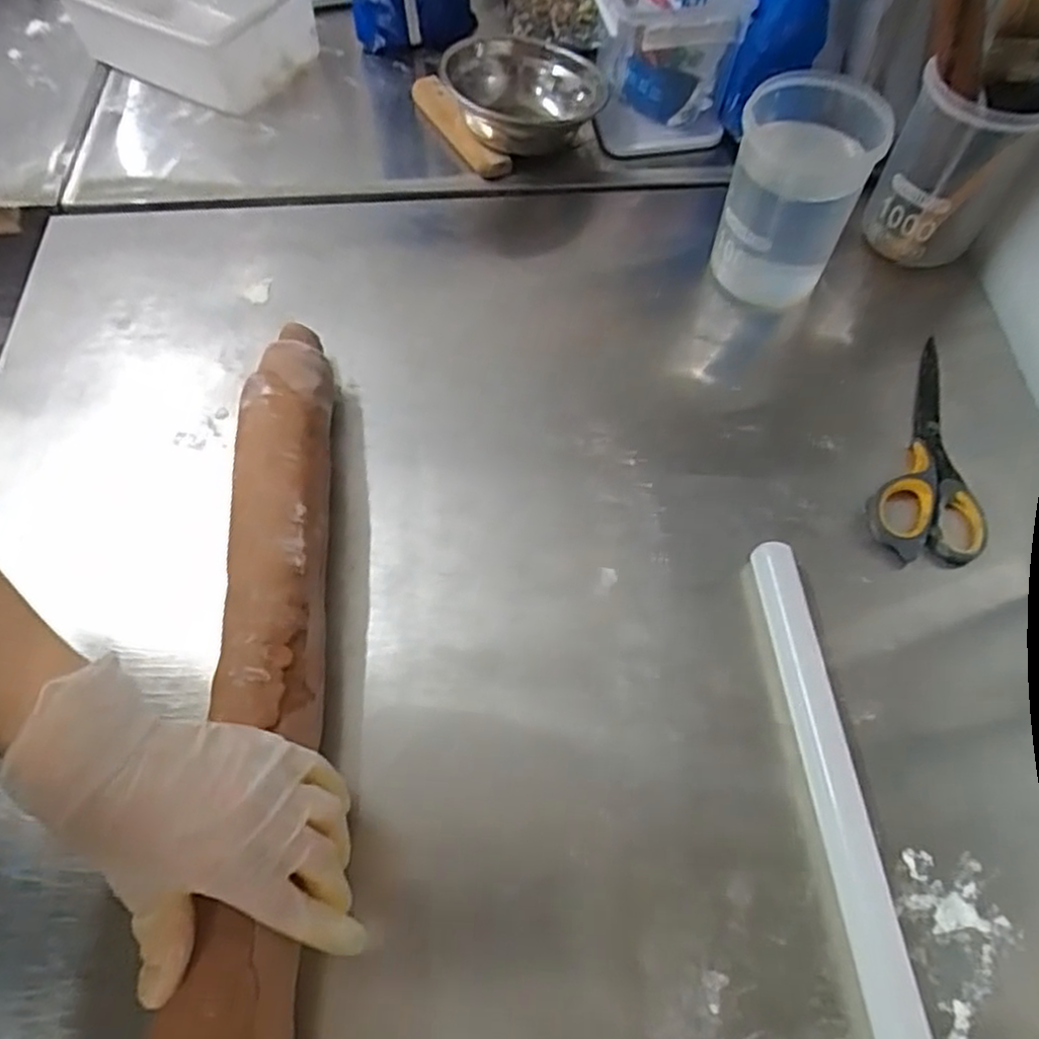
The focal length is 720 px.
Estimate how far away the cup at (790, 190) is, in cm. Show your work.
Edges: (845, 77), (728, 294)
Real size: about 18.8 cm
Size in pixels = sqrt((845 - 728)^2 + (294 - 77)^2) = 247 px
Distance from the camera = focal length * real size / size in pixels = 720 * 18.8 / 247 = 54.8 cm
